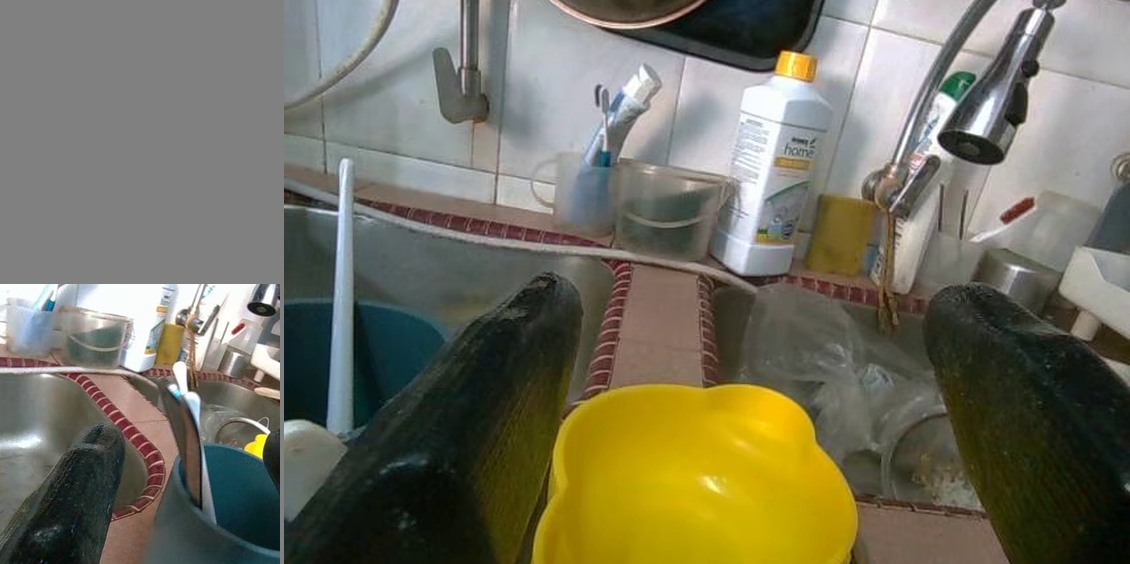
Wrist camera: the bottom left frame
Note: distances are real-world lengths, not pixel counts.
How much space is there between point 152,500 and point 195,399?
0.568ft

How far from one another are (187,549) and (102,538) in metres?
0.076

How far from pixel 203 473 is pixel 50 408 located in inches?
16.56

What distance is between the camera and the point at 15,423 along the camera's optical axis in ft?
1.656

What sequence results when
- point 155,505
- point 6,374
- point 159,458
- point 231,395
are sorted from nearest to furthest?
point 155,505, point 159,458, point 6,374, point 231,395

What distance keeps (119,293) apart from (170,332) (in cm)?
14.1

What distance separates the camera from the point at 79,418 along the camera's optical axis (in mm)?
476

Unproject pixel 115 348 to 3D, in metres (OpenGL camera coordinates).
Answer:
(-0.039, 0.127, -0.497)

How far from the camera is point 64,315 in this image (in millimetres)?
473

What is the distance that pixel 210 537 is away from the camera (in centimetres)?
12.9

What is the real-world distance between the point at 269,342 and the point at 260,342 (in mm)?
46

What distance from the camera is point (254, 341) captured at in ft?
2.504

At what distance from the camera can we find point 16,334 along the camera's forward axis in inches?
18.77

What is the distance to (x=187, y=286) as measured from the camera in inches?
25.35

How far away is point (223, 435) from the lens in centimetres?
68.3

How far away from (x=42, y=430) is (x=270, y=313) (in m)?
0.447

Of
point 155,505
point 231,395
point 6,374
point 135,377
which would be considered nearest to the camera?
point 155,505

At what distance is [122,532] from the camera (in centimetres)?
23.0

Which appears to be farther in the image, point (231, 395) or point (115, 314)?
point (231, 395)

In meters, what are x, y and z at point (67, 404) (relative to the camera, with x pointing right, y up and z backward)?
(-0.117, 0.032, -0.492)

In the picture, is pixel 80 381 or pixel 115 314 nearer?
pixel 80 381

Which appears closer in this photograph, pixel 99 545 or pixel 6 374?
pixel 99 545

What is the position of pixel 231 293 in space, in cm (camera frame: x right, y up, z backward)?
(23.4, 33.6, -71.9)
